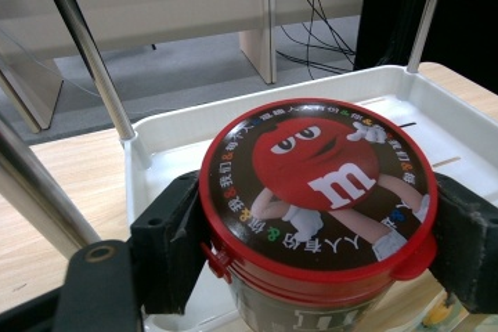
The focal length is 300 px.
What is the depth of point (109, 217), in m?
0.284
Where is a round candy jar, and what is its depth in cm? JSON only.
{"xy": [318, 191], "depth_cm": 7.8}
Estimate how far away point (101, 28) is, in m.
1.366
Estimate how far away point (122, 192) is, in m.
0.307
